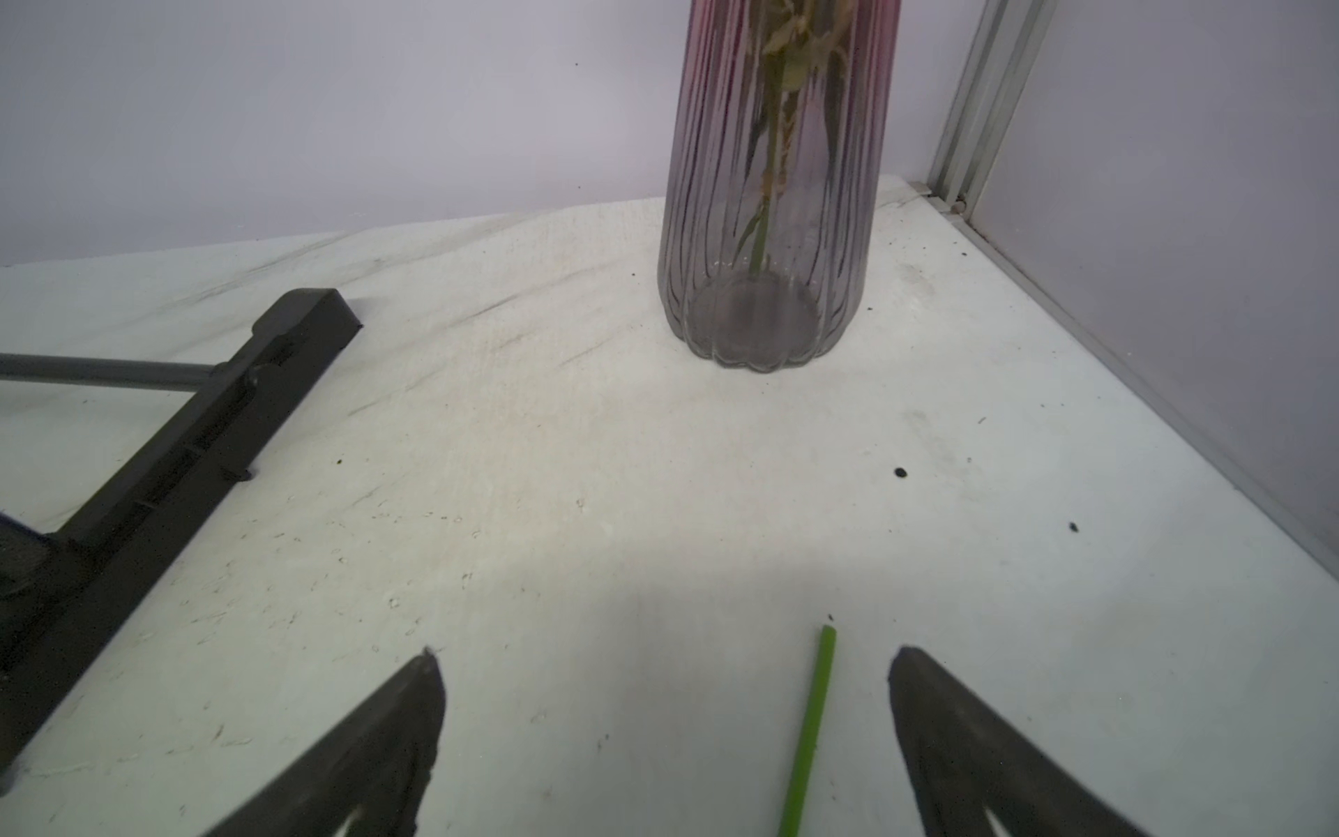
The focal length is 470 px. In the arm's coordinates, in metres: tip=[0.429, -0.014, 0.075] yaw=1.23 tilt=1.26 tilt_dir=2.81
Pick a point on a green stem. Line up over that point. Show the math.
Green stem: pixel (806, 745)
Where the gripper would land: (671, 751)
Error right in the picture: about 0.039 m
Error up in the picture: about 0.002 m
Picture right, in the arm's axes = (cos(yaw), sin(yaw)) = (cos(1.23), sin(1.23)) = (0.334, 0.942)
Picture up, in the arm's axes = (-sin(yaw), cos(yaw)) = (-0.942, 0.334)
Move = error right * picture right + error up * picture up = 0.039 * (0.334, 0.942) + 0.002 * (-0.942, 0.334) = (0.011, 0.037) m
Goal = tip + move = (0.429, -0.014) + (0.011, 0.037) = (0.440, 0.023) m
Length of the move = sqrt(0.011^2 + 0.037^2) = 0.039 m
Lined up before the move (within 0.02 m)? 0.039 >= 0.02, so no
